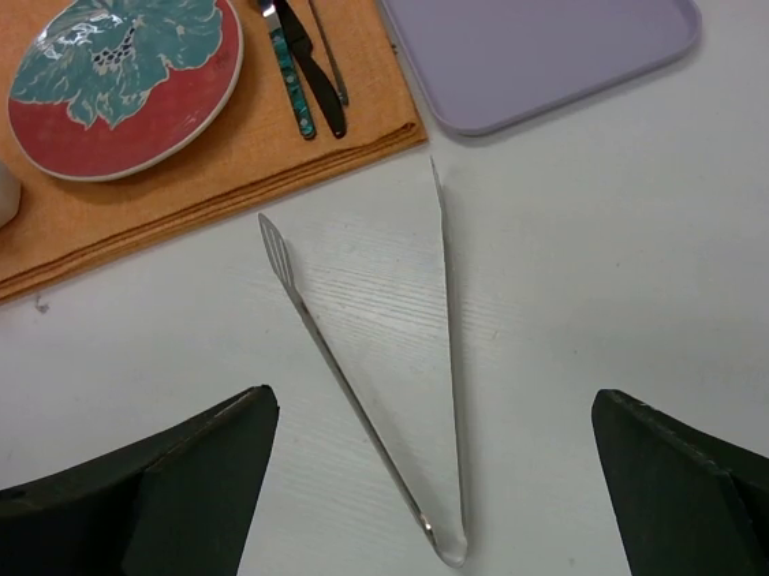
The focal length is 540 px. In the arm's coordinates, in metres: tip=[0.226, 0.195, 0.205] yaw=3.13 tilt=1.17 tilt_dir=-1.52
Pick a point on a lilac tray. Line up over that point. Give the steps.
Lilac tray: pixel (495, 62)
Where the gripper would land: (484, 453)
Error right in the image ≈ 0.019 m
Error up in the image ≈ 0.299 m
Image right, in the arm's axes = (cos(yaw), sin(yaw)) = (cos(3.13), sin(3.13)) = (-1.000, 0.012)
Image up, in the arm's axes = (-sin(yaw), cos(yaw)) = (-0.012, -1.000)
Move = error right · image right + error up · image up = 0.019 · (-1.000, 0.012) + 0.299 · (-0.012, -1.000) = (-0.023, -0.299) m
Goal = tip + move = (0.226, 0.195) + (-0.023, -0.299) = (0.203, -0.104) m
Length of the move = √((-0.023)² + (-0.299)²) = 0.300 m
Lined up before moving (within 0.02 m)? 0.300 ≥ 0.02, so no
